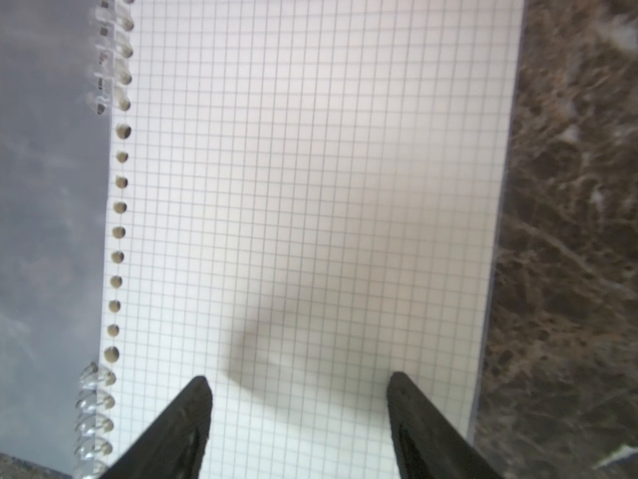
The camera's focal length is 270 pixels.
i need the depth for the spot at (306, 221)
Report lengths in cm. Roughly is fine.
~10 cm.
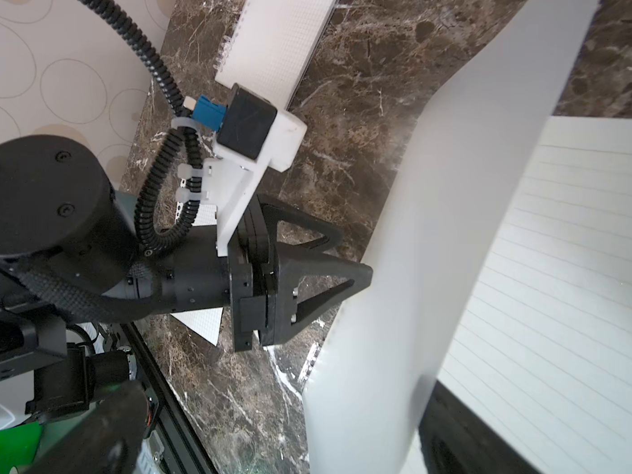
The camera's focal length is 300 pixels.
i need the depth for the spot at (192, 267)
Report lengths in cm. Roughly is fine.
~19 cm.
